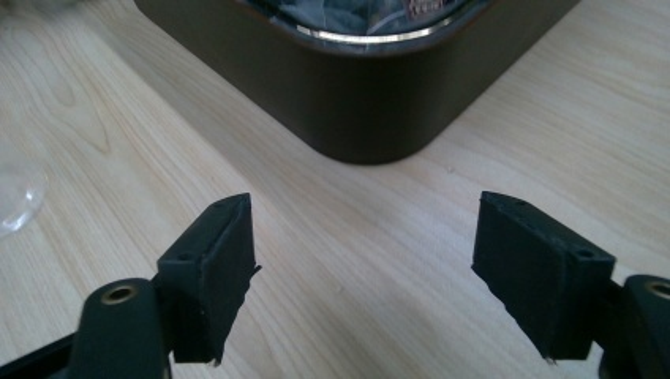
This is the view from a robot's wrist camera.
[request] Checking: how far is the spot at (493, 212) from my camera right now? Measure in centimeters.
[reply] 8.7 centimeters
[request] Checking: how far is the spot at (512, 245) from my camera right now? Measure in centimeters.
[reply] 8.0 centimeters
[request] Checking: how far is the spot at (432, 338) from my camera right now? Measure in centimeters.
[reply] 12.4 centimeters
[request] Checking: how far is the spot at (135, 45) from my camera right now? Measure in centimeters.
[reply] 22.0 centimeters
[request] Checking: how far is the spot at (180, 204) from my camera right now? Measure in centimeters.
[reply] 15.8 centimeters
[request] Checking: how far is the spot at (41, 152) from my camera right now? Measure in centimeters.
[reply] 17.9 centimeters
